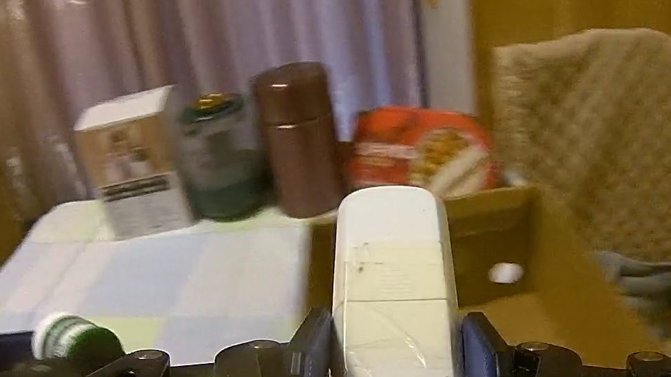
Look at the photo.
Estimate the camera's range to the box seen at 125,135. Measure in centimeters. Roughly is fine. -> 64
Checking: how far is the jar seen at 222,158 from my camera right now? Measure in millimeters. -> 688
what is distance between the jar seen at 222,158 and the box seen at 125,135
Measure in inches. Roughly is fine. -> 6
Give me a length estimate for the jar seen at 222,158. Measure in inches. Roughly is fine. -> 7
